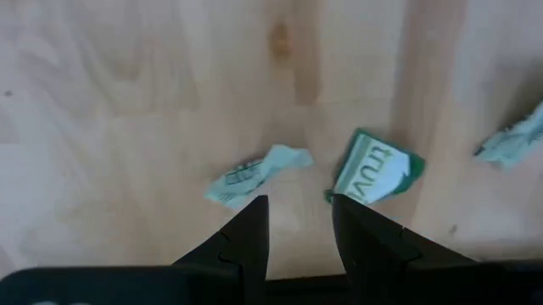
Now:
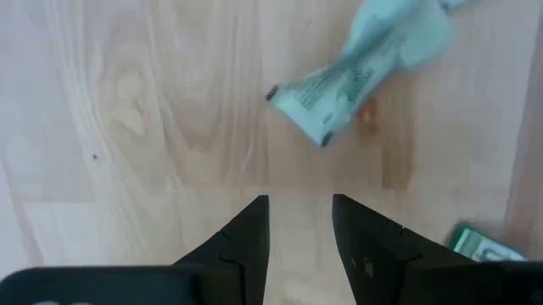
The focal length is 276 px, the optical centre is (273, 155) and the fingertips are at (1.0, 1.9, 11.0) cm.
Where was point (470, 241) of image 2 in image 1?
[364, 142]
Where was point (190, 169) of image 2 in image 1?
[119, 99]
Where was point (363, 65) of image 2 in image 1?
out of view
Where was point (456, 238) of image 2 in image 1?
[354, 142]
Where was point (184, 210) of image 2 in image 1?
[121, 141]
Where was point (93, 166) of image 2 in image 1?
[9, 103]
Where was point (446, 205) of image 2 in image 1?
[347, 116]
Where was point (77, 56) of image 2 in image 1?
out of view
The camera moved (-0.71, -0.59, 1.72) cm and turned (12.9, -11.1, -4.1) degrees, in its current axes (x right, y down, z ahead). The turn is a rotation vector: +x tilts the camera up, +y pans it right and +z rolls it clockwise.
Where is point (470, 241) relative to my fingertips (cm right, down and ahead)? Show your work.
Same point in image 1: (364, 142)
Lens distortion: small
With the camera's turn undone = (364, 142) rotated by (-12.9, 11.1, 4.1) degrees = (429, 216)
Parallax in x = 429 - 470 = -41 px
Pixels from centre = 429 - 273 = 156 px
Depth = (focal length * move right - pixels from centre * move ahead) / parallax = (276 * (-0.71) - 156 * 1.72) / (-41) = (-195.96 - 268.32) / (-41) = -464.28 / (-41) = 11.3 cm
Right of the camera: about 8.2 cm
Down from the camera: about 3.6 cm
From the fingertips = (right, down, depth) - fingertips = (8.2, 3.6, 11.3) - (1.0, 1.9, 11.0) = (7.2, 1.7, 0.3) cm
Between the fingers? no
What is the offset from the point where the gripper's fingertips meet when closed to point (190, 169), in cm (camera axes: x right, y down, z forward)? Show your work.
Same point in image 1: (119, 99)
Lens distortion: small
With the camera's turn undone = (119, 99) rotated by (-12.9, 11.1, 4.1) degrees = (187, 156)
Parallax in y = 156 - 169 = -13 px
Pixels from centre = 156 - 155 = 1 px
Depth = (focal length * move down - pixels from centre * move ahead) / parallax = (276 * (-0.59) - 1 * 1.72) / (-13) = (-162.84 - 1.72) / (-13) = -164.56 / (-13) = 12.7 cm
Right of the camera = (x - centre x) * depth / focal length = (190 - 273) * 12.7 / 276 = -3.8 cm
Down from the camera = (y - centre y) * depth / focal length = (169 - 155) * 12.7 / 276 = 0.6 cm
From the fingertips = (right, down, depth) - fingertips = (-3.8, 0.6, 12.7) - (1.0, 1.9, 11.0) = (-4.8, -1.3, 1.7) cm
Between the fingers? no
